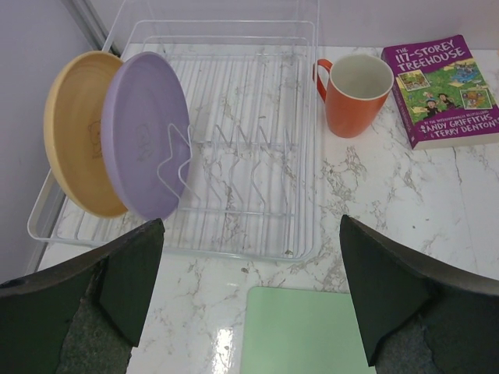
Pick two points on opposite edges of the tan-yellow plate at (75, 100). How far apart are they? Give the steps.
True size ≈ 16.4 cm
Opposite edges: (81, 55), (86, 211)
Apparent size = √((86 - 81)² + (211 - 55)²) = 156 px
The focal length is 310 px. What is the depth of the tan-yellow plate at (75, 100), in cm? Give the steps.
Distance = focal length · true size / apparent size = 310 · 16.4 / 156 = 32.6 cm
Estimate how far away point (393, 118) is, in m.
0.487
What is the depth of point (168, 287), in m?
0.399
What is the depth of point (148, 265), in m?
0.128
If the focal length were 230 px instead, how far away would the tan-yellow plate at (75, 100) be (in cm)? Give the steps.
Distance = focal length · true size / apparent size = 230 · 16.4 / 156 = 24.2 cm
